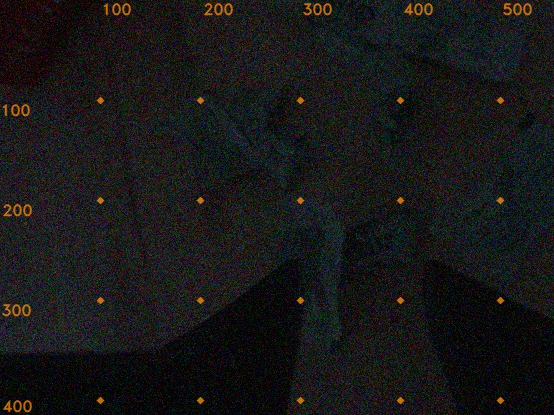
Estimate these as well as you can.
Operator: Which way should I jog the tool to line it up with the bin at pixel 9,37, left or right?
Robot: left
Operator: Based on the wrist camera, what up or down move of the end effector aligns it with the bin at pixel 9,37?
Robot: up by 7.2 cm
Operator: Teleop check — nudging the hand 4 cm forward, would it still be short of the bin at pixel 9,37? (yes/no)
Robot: yes
